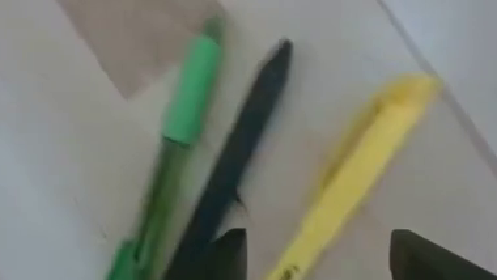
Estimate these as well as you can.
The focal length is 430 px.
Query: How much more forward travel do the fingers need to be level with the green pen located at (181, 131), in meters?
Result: The green pen located at (181, 131): 0.035 m.
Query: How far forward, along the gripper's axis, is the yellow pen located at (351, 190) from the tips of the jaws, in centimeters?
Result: About 2.5 cm.
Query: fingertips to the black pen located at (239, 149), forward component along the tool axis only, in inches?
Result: Close to 1.3 in.
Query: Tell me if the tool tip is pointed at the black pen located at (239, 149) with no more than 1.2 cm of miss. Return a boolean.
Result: false
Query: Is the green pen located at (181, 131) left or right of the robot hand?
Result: left
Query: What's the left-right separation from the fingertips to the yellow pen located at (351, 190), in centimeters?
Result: About 1.1 cm right.
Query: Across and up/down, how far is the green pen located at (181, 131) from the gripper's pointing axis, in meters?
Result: It's 0.042 m left and 0.021 m up in the gripper's frame.
